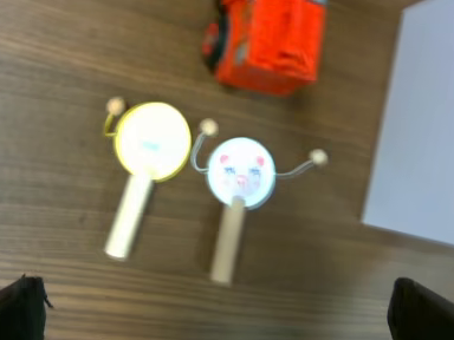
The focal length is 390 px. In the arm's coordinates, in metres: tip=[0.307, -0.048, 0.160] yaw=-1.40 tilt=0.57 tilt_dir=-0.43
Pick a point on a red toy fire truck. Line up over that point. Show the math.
Red toy fire truck: pixel (261, 43)
Going straight down, the gripper lands at: (133, 216)
Error right in the picture ≈ 0.064 m
Error up in the picture ≈ 0.102 m
Picture right, in the arm's axes = (cos(yaw), sin(yaw)) = (cos(-1.40), sin(-1.40)) = (0.170, -0.985)
Picture up, in the arm's axes = (-sin(yaw), cos(yaw)) = (0.985, 0.170)
Move = error right × picture right + error up × picture up = 0.064 × (0.170, -0.985) + 0.102 × (0.985, 0.170) = (0.111, -0.046) m
Goal = tip + move = (0.307, -0.048) + (0.111, -0.046) = (0.418, -0.094) m
Length of the move = √(0.111² + (-0.046)²) = 0.120 m
Lined up before the move (within 0.02 m)? 0.120 ≥ 0.02, so no
